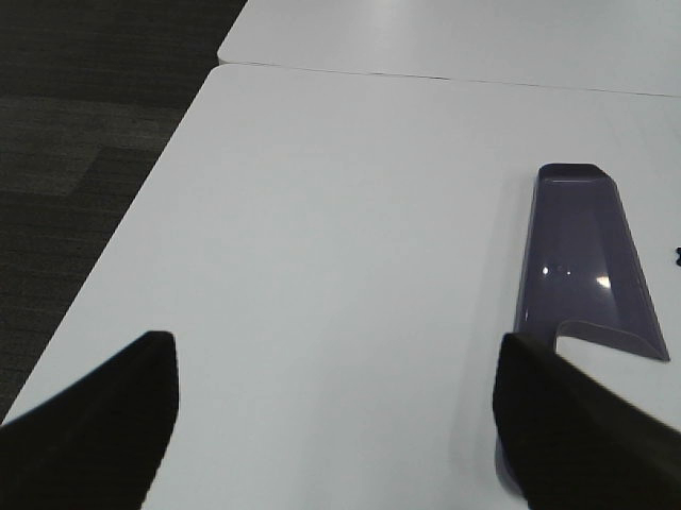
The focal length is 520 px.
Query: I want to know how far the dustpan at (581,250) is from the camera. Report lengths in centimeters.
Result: about 45.6 cm
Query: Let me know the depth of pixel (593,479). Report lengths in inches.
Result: about 3.2 in
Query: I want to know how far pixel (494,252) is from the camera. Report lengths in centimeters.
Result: about 47.0 cm
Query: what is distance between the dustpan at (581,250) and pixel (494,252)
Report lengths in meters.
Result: about 0.072 m
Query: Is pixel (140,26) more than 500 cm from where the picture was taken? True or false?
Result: false
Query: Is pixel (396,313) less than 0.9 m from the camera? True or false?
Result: true
